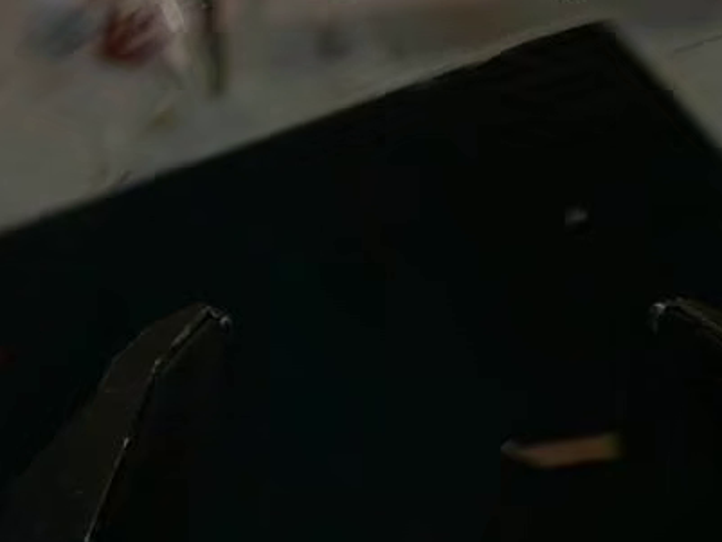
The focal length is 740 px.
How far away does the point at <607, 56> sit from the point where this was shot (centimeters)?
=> 115.5 cm.
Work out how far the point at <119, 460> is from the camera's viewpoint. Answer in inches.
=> 3.1 in.
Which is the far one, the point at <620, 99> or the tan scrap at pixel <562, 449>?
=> The point at <620, 99>.
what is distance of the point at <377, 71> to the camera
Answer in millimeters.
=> 1232 mm.
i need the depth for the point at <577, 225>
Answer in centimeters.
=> 98.5 cm.
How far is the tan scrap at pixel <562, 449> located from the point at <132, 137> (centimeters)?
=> 85.2 cm.
